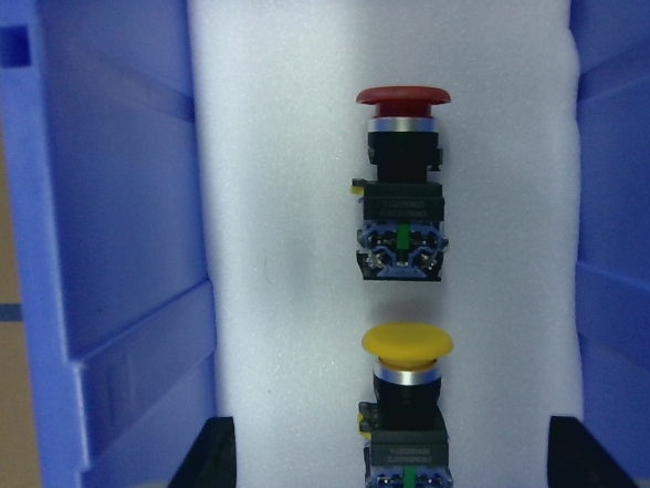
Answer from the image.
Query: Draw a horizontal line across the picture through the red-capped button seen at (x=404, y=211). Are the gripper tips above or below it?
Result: Below.
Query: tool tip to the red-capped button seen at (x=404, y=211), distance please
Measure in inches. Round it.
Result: 3 inches.
